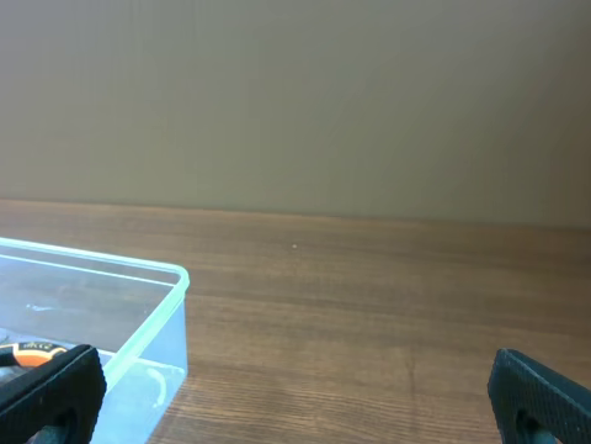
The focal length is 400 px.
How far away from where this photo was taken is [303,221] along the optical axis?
61.8 centimetres

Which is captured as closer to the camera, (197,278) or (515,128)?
(197,278)

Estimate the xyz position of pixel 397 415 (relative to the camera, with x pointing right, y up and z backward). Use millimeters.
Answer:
(78, -148, -305)

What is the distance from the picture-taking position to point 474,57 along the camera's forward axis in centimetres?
52.0

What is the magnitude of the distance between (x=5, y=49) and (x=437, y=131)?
2.119 feet

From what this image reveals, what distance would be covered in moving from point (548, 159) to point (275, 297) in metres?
0.441

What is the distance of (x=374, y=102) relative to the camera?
1.836 feet

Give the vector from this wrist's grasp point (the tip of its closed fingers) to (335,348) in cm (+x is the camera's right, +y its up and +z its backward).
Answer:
(3.7, -8.2, -27.5)

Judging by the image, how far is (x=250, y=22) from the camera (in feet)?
1.747

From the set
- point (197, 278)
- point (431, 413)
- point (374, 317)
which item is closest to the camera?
point (431, 413)

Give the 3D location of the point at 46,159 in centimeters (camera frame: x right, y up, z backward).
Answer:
(-41.5, 10.4, -66.2)

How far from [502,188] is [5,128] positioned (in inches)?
31.13

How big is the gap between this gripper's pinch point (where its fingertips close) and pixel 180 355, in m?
0.259

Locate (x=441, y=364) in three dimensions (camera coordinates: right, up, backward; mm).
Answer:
(130, -127, -354)

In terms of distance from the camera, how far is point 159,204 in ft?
2.209

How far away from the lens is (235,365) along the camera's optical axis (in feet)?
1.148

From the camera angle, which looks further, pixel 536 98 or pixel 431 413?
pixel 536 98

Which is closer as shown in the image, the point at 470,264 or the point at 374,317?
the point at 374,317

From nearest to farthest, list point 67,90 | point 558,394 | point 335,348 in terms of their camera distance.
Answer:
point 558,394 → point 335,348 → point 67,90

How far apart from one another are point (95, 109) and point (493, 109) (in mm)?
584

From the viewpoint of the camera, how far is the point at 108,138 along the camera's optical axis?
631 millimetres

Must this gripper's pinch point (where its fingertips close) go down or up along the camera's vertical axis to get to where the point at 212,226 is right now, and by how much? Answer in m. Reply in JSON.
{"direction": "up", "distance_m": 0.028}

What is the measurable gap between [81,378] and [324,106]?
20.88 inches

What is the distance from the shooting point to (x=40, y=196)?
2.284ft

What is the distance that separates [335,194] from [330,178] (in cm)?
2.8

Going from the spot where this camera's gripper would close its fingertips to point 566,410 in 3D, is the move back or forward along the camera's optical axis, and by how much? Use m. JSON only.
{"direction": "back", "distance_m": 0.026}

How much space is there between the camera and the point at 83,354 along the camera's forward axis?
87 mm
